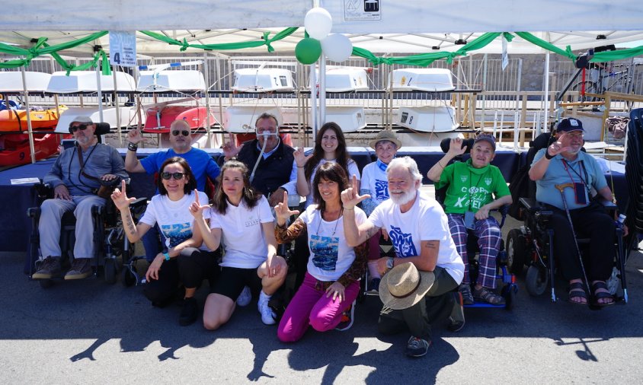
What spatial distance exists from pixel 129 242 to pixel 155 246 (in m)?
0.27

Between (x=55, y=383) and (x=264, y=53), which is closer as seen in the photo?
(x=55, y=383)

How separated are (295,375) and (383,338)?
2.17 ft

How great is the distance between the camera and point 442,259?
3.17 metres

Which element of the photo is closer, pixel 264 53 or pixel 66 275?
pixel 66 275

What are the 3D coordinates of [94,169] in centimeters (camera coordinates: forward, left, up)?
(450, 191, 19)

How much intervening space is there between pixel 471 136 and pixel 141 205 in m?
6.47

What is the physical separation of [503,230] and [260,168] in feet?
9.39

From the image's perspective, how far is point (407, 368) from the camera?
296 centimetres

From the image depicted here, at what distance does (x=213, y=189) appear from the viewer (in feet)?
14.6

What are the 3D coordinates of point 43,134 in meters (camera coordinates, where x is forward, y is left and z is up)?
(9.95, 5.14, 1.08)

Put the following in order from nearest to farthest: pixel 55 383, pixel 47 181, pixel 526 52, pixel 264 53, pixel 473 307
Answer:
pixel 55 383, pixel 473 307, pixel 47 181, pixel 526 52, pixel 264 53

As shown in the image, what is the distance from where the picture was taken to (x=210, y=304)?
3.49 metres

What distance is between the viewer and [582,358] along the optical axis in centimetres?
305

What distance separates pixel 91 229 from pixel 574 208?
11.9 ft

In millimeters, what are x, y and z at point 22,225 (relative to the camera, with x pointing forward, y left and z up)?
(4629, 2578, -286)

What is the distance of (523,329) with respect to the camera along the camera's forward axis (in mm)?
3422

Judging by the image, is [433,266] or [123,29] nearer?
[433,266]

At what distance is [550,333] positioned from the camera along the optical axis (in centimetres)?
336

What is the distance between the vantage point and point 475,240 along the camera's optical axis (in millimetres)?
3887

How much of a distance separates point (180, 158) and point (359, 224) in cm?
142

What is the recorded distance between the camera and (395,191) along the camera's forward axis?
315 cm

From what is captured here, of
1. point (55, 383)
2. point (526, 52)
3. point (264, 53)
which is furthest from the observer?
point (264, 53)
